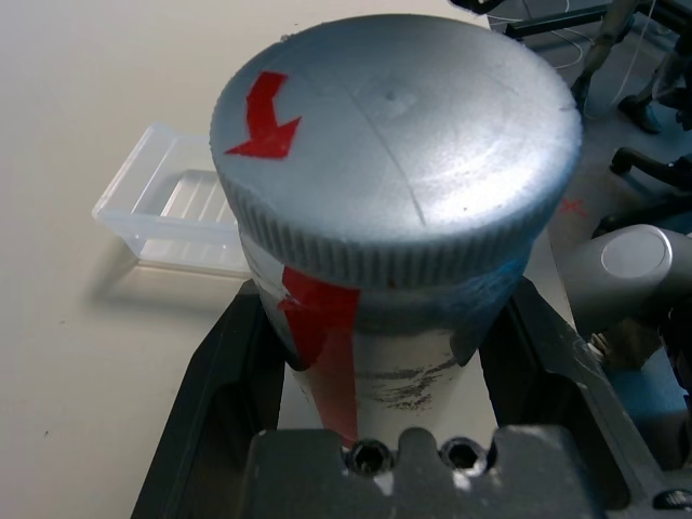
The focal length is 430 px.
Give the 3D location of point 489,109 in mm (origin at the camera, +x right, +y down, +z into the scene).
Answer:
(22, -24, 66)

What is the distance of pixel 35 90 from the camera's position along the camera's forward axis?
1.241ft

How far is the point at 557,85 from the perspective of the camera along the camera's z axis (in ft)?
0.23

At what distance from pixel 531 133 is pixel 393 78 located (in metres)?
0.02

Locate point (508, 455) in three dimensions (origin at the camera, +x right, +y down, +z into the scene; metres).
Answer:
(0.023, 0.028, 0.061)

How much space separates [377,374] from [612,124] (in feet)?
5.86

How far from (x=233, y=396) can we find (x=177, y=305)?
0.19 m

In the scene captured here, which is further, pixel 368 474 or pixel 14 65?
pixel 14 65

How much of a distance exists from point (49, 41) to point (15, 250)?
28.8 cm

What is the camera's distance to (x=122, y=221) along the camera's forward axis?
0.800ft

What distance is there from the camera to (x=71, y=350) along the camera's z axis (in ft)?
0.77

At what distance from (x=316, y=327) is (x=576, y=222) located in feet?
4.46

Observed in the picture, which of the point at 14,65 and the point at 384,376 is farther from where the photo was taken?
the point at 14,65

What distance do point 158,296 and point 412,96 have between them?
0.758 feet

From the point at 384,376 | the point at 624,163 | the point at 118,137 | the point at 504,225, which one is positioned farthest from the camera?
the point at 624,163

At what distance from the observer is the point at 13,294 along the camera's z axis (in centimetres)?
25.1

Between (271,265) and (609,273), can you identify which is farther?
(609,273)

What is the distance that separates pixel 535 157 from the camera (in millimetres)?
61

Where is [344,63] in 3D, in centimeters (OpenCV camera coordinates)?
(-0.1, -3.4, 7.3)

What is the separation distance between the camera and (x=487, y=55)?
73mm

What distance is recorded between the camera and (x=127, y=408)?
0.712 feet

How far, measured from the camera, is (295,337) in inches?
3.30

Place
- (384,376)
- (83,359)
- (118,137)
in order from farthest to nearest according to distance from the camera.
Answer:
(118,137) > (83,359) > (384,376)
